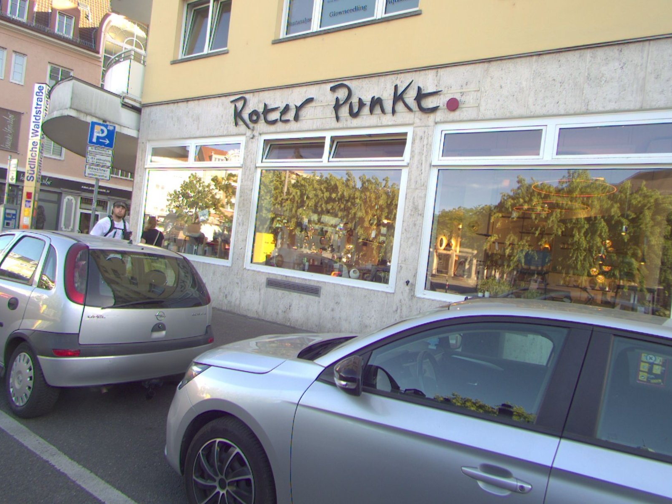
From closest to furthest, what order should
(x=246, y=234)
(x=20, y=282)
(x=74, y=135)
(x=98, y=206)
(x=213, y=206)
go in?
(x=20, y=282), (x=246, y=234), (x=74, y=135), (x=213, y=206), (x=98, y=206)

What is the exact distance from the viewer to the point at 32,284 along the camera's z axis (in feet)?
11.0

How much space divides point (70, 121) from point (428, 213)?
8481 mm

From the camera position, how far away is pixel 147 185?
1015 centimetres

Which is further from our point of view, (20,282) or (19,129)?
(19,129)

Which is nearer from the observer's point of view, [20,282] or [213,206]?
[20,282]

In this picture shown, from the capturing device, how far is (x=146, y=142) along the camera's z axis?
33.4ft

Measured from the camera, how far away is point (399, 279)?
21.5ft

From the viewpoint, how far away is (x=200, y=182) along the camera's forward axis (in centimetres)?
1160

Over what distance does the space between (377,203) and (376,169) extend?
591cm

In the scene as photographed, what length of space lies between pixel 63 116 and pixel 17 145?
17895 millimetres

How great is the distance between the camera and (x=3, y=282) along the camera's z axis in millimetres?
3581

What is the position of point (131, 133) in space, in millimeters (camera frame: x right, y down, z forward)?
(-4988, -2790, 10296)

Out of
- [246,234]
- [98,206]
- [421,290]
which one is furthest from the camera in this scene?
[98,206]

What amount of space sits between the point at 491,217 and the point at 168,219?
8645mm

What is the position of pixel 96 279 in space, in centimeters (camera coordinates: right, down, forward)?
(-193, 22, 338)

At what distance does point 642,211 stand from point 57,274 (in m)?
12.9

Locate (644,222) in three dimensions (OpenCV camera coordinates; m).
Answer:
(7.86, -0.71, 10.45)

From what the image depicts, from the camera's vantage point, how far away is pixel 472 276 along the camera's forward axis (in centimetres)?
1123

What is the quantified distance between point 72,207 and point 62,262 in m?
25.1

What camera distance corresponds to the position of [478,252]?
11215 millimetres

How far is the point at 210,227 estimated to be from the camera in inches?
359

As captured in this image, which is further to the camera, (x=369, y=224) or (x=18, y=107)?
(x=18, y=107)
